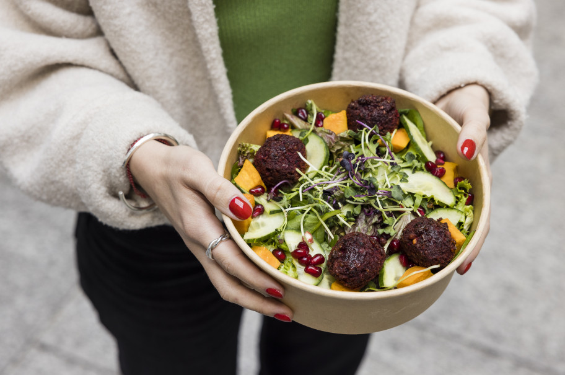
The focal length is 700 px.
How wide must the gripper open to fit around the beet falafel ball seen at [355, 260]? In cm, please. Reply in plain English.
Probably around 3.6 centimeters.
What depth does the camera see the cucumber slice seen at [427, 186] at? In cm, please. Reply in plain English.
The cucumber slice seen at [427, 186] sits about 47.6 centimeters away.
What would you say the width of the kraft paper bowl is? In cm, please. Reply in plain English.
Something like 17.0 centimeters.
how long is the thing, the cucumber slice seen at [427, 186]
In cm, please. Reply in plain English.
I'd say 4.1 centimeters.
